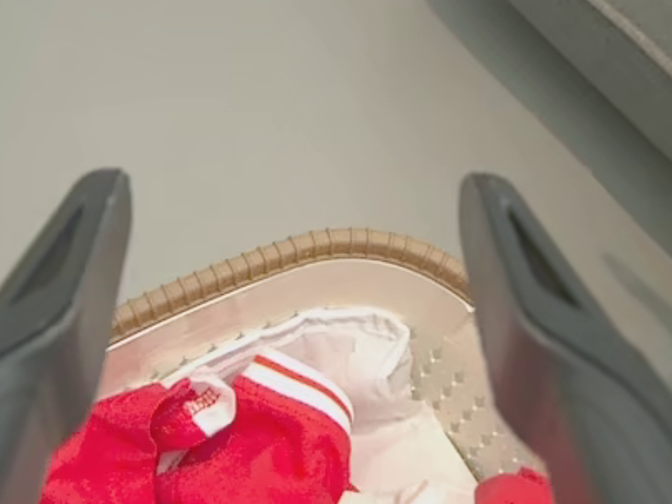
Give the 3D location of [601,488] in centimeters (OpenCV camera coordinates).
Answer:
(2.2, 2.0, 7.3)

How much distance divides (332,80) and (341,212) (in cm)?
10.4

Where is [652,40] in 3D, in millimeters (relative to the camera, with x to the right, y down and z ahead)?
(174, -116, 445)

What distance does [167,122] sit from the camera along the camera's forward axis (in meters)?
0.51

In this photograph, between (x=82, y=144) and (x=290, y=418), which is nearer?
(x=290, y=418)

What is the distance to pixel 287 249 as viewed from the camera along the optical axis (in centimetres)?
30.8

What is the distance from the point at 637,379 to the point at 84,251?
0.189 ft

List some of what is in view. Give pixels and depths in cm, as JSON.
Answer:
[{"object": "white liner", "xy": [382, 362], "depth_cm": 35.0}]

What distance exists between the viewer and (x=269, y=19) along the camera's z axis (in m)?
0.56

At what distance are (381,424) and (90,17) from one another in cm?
34.6

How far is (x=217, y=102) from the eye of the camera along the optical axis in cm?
52.4

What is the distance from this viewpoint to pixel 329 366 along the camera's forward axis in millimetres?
349

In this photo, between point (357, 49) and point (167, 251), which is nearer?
point (167, 251)

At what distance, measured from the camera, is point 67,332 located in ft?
0.26

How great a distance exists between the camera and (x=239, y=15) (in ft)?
1.84

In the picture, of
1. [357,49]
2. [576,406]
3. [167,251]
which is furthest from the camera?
[357,49]

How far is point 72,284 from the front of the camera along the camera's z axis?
0.08m

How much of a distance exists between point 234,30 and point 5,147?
0.18 meters
